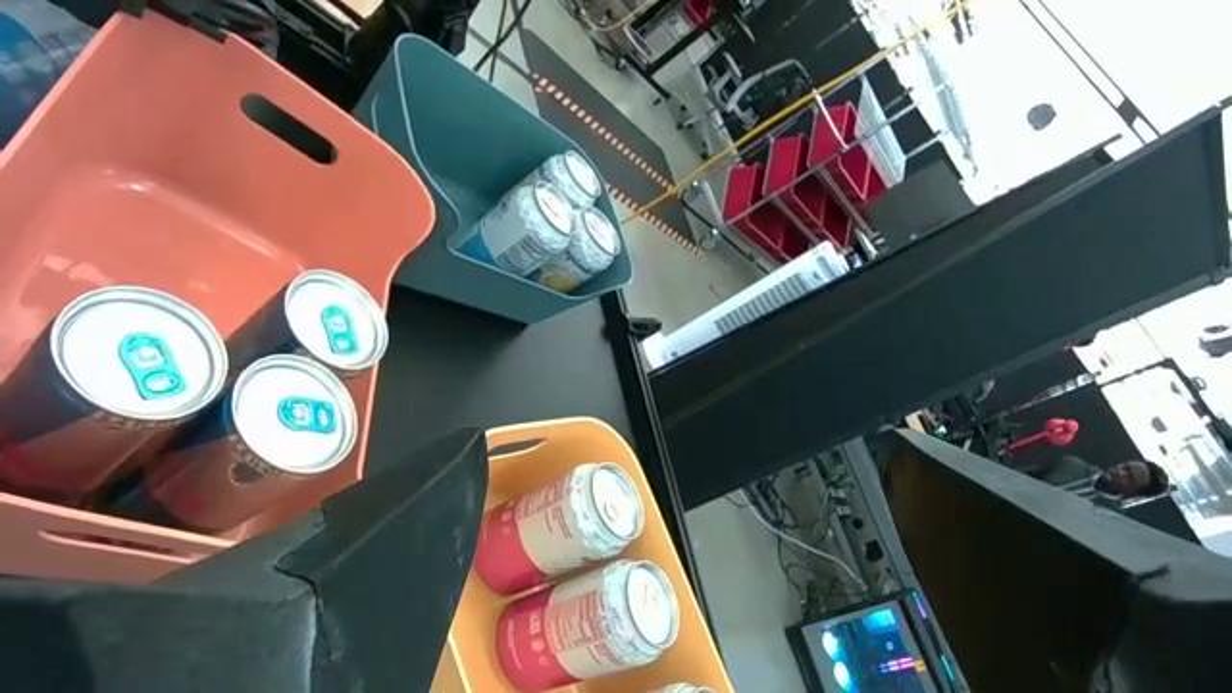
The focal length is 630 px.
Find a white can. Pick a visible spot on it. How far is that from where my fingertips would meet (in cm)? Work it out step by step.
Where the fingertips would meet: pixel (682, 456), depth: about 10.9 cm
White can: pixel (566, 526), depth: about 40.7 cm
Ahead = object depth - fingertip depth = 40.7 - 10.9 = 29.8 cm
Right of the fingertips: about -4.6 cm
Down from the fingertips: about 9.6 cm
Total distance = sqrt(ahead^2 + right^2 + down^2) = sqrt(29.8^2 + (-4.6)^2 + 9.6^2) = 31.6 cm
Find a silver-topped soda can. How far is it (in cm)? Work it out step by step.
Position in the image: (122, 372)
Opposite edges: (49, 329), (137, 445)
Apparent size = sqrt((137 - 49)^2 + (445 - 329)^2) = 146 px
Real size: about 4.7 cm
Depth = focal length * real size / apparent size = 630 * 4.7 / 146 = 20.3 cm
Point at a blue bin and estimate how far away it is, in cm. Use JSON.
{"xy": [455, 126], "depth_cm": 59.5}
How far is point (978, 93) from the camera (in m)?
3.732
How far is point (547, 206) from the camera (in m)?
0.545
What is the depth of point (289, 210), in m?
0.421
